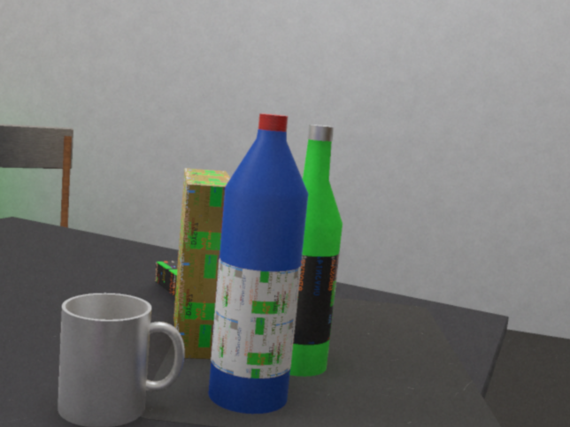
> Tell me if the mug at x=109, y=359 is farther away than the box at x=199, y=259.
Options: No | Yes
No
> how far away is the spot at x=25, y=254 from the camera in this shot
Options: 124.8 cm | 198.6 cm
124.8 cm
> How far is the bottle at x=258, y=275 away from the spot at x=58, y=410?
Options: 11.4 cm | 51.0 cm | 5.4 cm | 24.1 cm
24.1 cm
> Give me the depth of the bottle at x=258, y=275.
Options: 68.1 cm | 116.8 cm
68.1 cm
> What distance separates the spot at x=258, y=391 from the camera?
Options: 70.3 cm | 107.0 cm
70.3 cm
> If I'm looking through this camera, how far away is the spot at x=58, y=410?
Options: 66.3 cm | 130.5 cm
66.3 cm
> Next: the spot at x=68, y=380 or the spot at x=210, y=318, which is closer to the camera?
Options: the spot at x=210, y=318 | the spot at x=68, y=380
the spot at x=68, y=380
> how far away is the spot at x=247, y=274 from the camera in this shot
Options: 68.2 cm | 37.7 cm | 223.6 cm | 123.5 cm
68.2 cm
